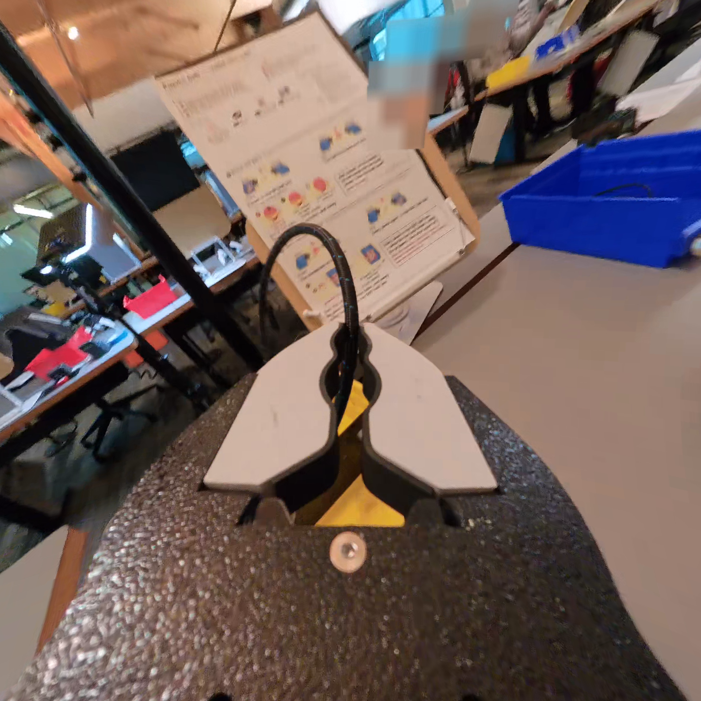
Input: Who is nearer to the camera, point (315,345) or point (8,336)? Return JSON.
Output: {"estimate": "point (315,345)"}
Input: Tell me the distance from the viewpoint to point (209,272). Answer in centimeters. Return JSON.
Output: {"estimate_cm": 161.6}
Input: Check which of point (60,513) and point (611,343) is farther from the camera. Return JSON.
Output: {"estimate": "point (60,513)"}
